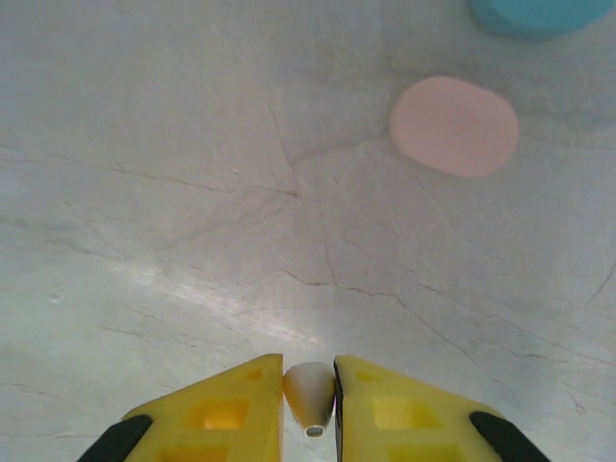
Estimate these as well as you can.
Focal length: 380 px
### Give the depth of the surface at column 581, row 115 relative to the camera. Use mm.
195 mm

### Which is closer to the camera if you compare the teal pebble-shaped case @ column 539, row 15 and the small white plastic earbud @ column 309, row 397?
the small white plastic earbud

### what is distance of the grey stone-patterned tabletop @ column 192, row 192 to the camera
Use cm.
21.1 cm

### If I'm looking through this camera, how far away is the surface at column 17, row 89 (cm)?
20.0 cm

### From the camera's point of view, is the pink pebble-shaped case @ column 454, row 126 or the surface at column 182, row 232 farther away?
the surface at column 182, row 232

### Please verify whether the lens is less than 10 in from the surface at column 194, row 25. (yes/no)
yes

